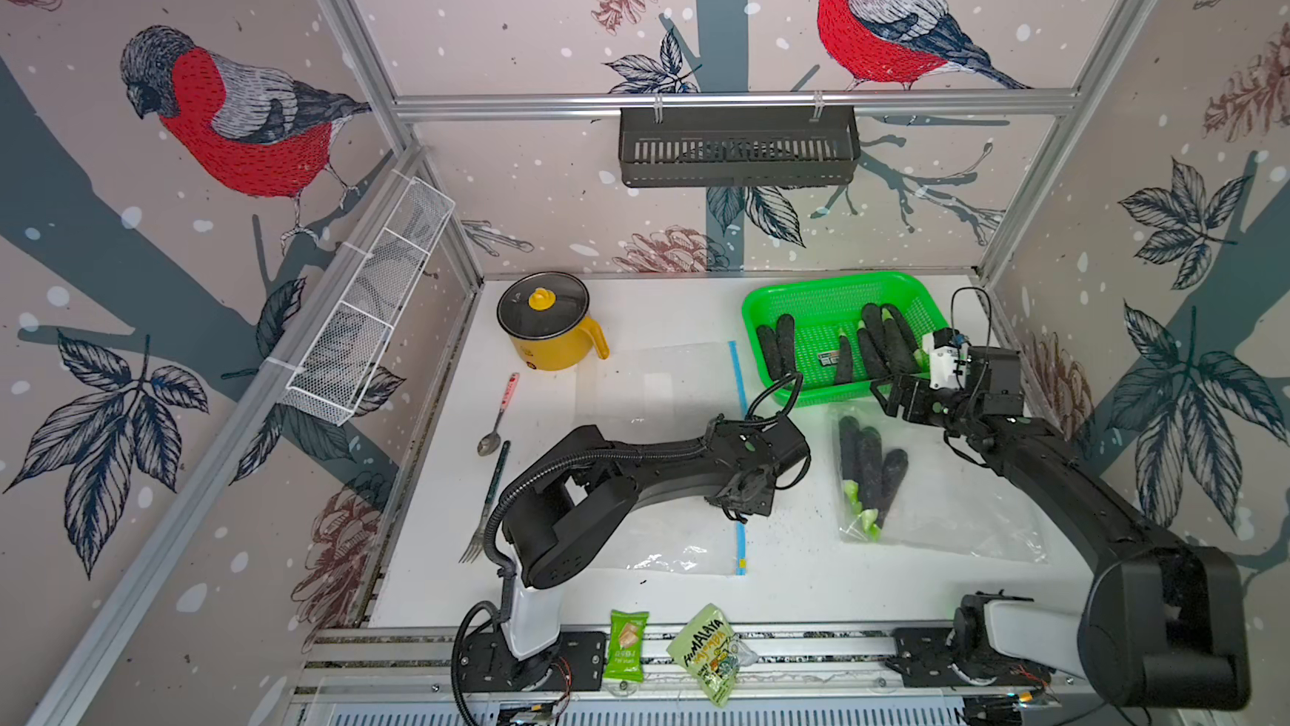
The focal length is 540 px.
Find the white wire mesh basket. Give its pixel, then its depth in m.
(344, 348), 0.828 m
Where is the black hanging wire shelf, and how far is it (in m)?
(699, 148), 1.083 m
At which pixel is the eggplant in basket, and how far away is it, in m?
(903, 351), 1.027 m
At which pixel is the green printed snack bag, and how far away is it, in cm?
(706, 644), 75.2 cm
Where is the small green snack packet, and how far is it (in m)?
(626, 661), 0.735 m
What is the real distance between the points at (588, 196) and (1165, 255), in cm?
97.6
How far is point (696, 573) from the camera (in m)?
0.832
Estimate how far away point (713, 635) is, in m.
0.756
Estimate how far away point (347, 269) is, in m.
0.772
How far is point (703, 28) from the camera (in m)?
0.885
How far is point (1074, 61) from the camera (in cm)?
91.0
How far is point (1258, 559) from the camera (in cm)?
63.9
